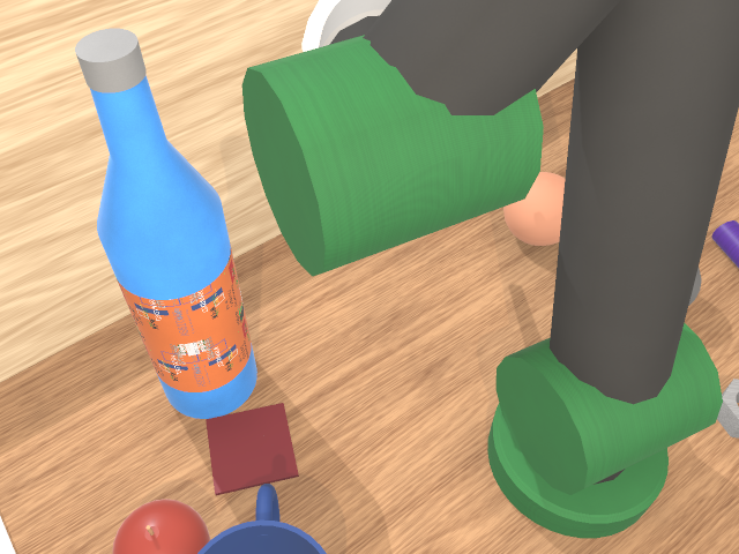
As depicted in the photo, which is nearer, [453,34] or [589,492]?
[453,34]

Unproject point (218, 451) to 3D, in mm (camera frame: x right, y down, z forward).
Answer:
(-113, 131, 511)

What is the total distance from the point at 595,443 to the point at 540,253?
0.922 feet

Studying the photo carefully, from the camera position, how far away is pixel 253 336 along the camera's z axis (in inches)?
22.96

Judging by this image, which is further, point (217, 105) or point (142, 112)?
point (217, 105)

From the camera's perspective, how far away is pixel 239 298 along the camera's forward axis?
47.6 centimetres

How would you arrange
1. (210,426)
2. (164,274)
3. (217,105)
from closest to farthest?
1. (164,274)
2. (210,426)
3. (217,105)

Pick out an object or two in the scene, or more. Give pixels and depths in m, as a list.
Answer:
- ball (538,211): 0.605 m
- bottle (166,240): 0.386 m
- tile (251,449): 0.513 m

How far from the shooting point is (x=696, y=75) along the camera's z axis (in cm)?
28.0

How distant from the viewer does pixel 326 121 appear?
0.816 feet

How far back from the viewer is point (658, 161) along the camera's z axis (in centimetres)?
30.4

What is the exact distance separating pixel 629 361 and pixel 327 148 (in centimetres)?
22.3

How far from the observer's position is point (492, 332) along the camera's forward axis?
0.59 meters

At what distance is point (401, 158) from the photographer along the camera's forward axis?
258 mm

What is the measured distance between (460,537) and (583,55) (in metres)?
0.33

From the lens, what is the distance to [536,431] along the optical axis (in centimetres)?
43.6

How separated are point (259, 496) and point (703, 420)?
269 mm

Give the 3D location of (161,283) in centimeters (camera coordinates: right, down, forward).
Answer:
(-12.4, 0.4, 40.5)
